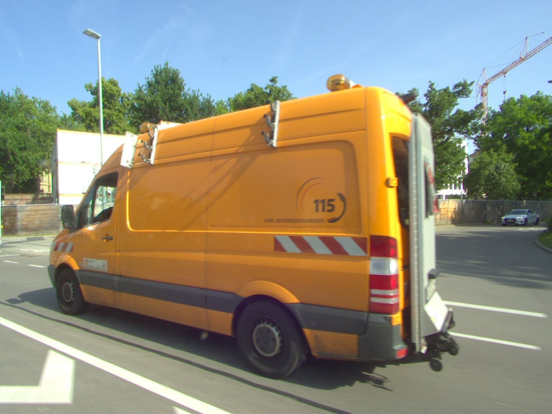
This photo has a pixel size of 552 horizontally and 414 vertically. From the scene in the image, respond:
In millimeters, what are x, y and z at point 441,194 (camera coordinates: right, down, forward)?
(1210, -89, 2588)

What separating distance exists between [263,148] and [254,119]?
14.4 inches

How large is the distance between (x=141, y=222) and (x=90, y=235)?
1.11 m

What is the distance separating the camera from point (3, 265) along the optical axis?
401 inches

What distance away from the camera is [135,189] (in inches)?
166

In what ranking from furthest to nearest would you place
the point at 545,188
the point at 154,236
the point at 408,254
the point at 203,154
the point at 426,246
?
the point at 545,188 > the point at 154,236 > the point at 203,154 > the point at 426,246 > the point at 408,254

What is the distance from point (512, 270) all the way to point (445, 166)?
895cm

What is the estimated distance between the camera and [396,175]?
2.66 metres

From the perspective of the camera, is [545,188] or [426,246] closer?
[426,246]

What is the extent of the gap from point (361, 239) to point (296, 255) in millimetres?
591

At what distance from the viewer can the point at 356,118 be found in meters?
2.88

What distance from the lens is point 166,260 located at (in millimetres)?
3803

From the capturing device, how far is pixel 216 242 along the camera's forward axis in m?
3.46

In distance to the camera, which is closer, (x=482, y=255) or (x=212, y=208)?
(x=212, y=208)

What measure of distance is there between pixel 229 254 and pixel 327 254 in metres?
1.08

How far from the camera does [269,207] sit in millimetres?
3216

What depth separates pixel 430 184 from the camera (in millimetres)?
2624

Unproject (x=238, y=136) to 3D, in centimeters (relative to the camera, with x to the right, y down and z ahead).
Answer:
(-39, -70, 349)

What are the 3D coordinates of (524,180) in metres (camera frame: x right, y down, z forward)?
(34.42, -3.58, 49.76)

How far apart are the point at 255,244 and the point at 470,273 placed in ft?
26.0

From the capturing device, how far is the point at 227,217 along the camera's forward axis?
3429 millimetres

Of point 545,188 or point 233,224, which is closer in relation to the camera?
point 233,224

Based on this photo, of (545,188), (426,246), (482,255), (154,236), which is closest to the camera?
(426,246)
